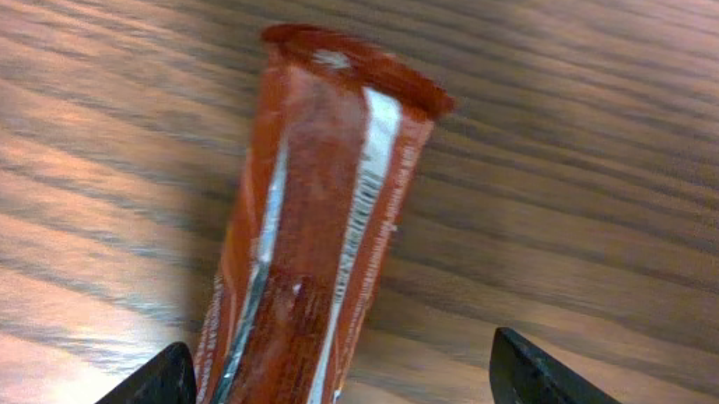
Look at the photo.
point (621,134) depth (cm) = 14.4
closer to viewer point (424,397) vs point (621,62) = point (424,397)
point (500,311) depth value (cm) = 13.2
